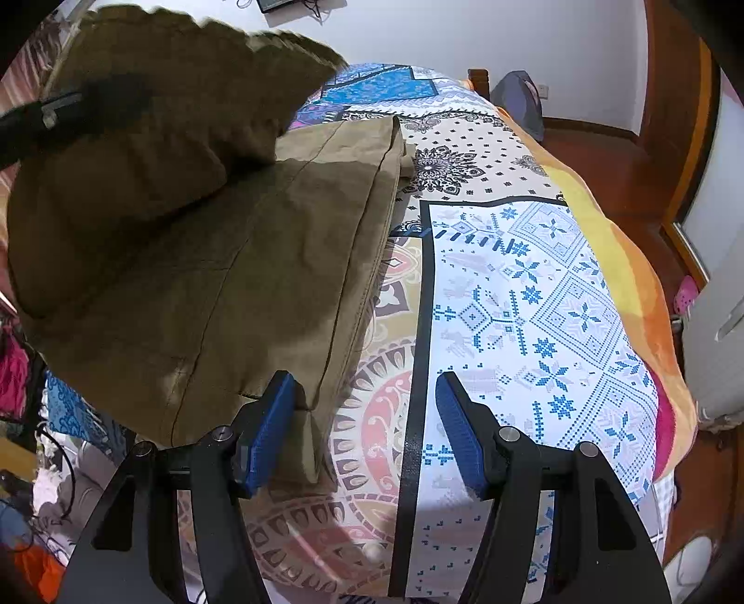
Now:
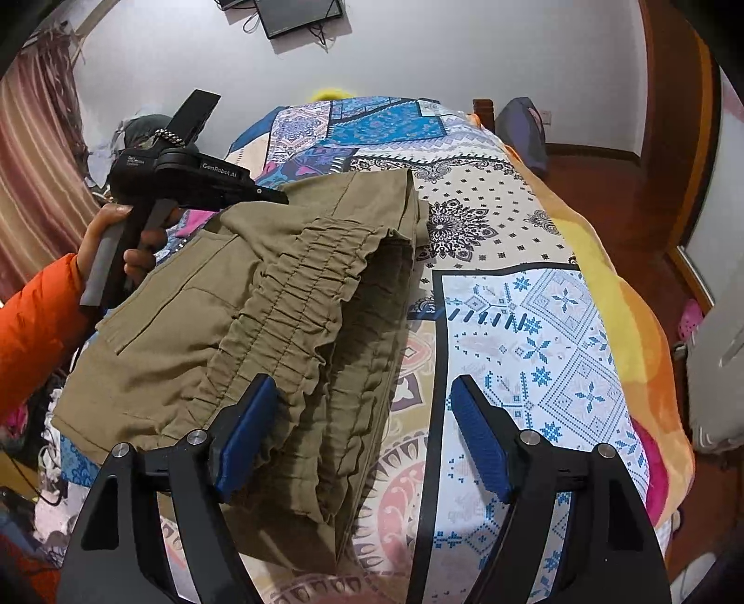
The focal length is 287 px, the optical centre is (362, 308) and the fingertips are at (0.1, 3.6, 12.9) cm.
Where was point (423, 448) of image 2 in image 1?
[410, 357]
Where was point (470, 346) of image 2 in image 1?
[457, 261]
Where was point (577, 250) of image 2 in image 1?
[565, 191]
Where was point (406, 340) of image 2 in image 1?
[391, 252]
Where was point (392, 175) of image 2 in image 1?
[379, 122]
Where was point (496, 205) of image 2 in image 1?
[485, 150]
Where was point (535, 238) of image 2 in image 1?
[522, 176]
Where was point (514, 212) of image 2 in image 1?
[501, 156]
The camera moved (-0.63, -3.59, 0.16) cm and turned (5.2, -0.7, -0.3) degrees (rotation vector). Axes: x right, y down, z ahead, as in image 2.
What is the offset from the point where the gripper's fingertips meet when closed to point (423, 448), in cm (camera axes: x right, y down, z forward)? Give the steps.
Match in image 1: (410, 357)
Lens distortion: too large to triangulate
Depth ≈ 13.0 cm
Right of the camera ≈ 3.1 cm
Down from the camera ≈ 7.0 cm
Offset = (right, down, depth) − fingertips = (3.1, 7.0, 13.0) − (0.1, 3.6, 12.9) = (3.0, 3.4, 0.1) cm
Would closing now pinch that exact spot? no
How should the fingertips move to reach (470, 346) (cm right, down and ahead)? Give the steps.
Match in image 1: (457, 261)
Lens distortion: too large to triangulate
Depth ≈ 16.5 cm
Right of the camera ≈ 6.6 cm
Down from the camera ≈ 2.3 cm
Offset = (right, down, depth) − fingertips = (6.6, 2.3, 16.5) − (0.1, 3.6, 12.9) = (6.5, -1.3, 3.6) cm
Would closing now pinch that exact spot? no
